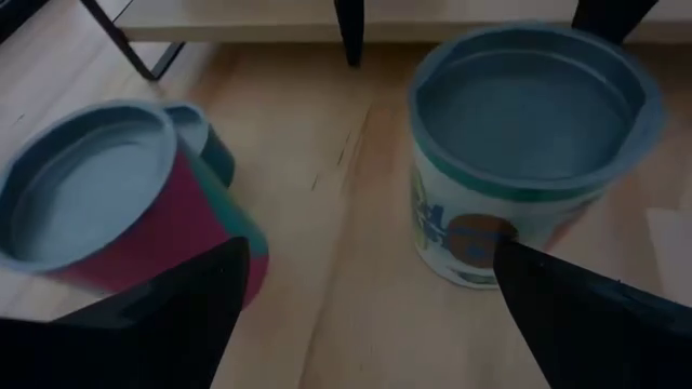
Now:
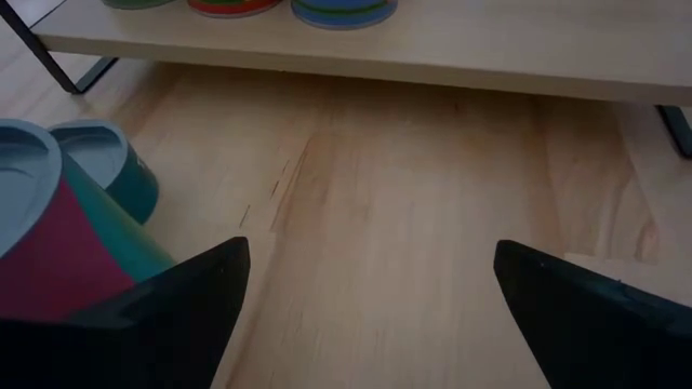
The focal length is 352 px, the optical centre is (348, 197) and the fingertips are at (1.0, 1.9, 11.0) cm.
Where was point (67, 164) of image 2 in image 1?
[178, 136]
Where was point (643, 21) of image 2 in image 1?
out of view
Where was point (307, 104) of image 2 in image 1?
[363, 75]
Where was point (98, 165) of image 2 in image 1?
[192, 138]
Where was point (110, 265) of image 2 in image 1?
[215, 223]
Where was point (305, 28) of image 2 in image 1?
out of view
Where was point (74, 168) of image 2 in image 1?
[182, 138]
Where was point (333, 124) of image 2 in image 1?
[390, 94]
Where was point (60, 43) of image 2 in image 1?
[137, 34]
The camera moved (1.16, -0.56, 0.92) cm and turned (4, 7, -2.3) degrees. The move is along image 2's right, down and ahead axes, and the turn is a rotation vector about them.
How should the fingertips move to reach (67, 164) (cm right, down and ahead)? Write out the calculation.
Match in image 1: (178, 136)
Lens distortion: small
With the camera's turn undone = (178, 136) rotated by (-4, -7, 2.3) degrees = (126, 150)
Shift in x = 126 - 67 = 59 px
Pixels from centre = 126 - 348 = -222 px
Depth = (focal length * move right - pixels from centre * move ahead) / shift = (352 * 1.16 - (-222) * 0.92) / 59 = (408.32 - (-204.24)) / 59 = 612.56 / 59 = 10.4 cm
Right of the camera = (x - centre x) * depth / focal length = (67 - 348) * 10.4 / 352 = -8.3 cm
Down from the camera = (y - centre y) * depth / focal length = (164 - 197) * 10.4 / 352 = -1.0 cm
Offset = (right, down, depth) - fingertips = (-8.3, -1.0, 10.4) - (1.0, 1.9, 11.0) = (-9.3, -2.9, -0.6) cm
Between the fingers? no
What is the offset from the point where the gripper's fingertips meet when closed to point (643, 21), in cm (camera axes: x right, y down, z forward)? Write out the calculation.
Match in image 1: out of view, so can't triangulate
Depth by eye: about 19.7 cm
Right of the camera: about 16.8 cm
Down from the camera: about -10.1 cm
Offset = (right, down, depth) - fingertips = (16.8, -10.1, 19.7) - (1.0, 1.9, 11.0) = (15.8, -12.0, 8.7) cm
Between the fingers? no
